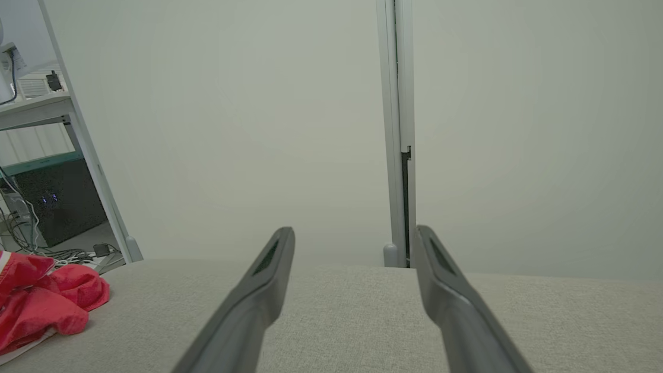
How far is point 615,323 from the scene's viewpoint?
0.273 metres

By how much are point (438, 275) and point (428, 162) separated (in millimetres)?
637

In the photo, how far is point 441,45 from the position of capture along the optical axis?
1.977ft

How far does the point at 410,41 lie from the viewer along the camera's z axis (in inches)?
24.44

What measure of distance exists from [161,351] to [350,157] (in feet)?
1.793

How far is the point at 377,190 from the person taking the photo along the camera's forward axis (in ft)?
2.439

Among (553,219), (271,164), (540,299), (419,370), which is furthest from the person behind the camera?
(271,164)

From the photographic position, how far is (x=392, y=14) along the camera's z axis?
2.044 feet

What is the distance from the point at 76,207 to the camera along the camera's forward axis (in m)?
2.063

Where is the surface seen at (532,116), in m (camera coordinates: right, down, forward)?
(0.409, -0.143, 0.582)

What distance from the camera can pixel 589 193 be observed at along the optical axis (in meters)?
0.581

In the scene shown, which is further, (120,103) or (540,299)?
(120,103)

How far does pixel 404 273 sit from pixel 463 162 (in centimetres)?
34.0

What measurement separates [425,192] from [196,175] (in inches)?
26.60

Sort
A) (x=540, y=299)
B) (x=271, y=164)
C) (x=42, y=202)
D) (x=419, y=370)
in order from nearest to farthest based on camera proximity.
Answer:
(x=419, y=370) → (x=540, y=299) → (x=271, y=164) → (x=42, y=202)

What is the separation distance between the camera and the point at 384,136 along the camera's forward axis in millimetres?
698

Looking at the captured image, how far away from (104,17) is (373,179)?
85.8 centimetres

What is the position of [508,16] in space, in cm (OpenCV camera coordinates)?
(33.4, -32.1, 55.0)

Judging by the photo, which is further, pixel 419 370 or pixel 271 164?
pixel 271 164

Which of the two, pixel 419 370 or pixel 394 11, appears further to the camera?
pixel 394 11

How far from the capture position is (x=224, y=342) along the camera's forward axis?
0.206 feet

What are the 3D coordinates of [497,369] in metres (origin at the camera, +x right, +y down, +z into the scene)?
(0.033, 0.037, 0.054)

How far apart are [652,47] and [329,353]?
745mm
